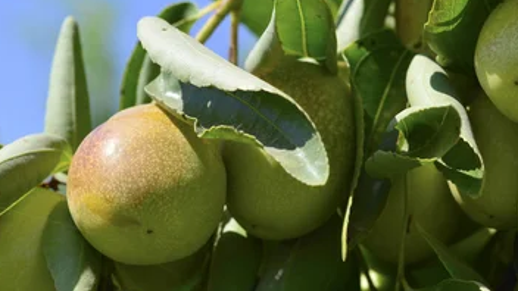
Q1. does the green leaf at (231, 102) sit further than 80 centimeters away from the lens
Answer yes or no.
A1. no

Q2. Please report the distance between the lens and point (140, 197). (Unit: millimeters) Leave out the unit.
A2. 318

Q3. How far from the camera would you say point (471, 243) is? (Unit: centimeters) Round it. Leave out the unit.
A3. 35

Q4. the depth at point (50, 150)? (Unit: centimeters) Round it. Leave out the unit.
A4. 34

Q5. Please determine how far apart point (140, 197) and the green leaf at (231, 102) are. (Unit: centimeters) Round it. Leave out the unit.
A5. 3

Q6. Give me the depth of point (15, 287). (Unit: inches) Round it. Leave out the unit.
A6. 13

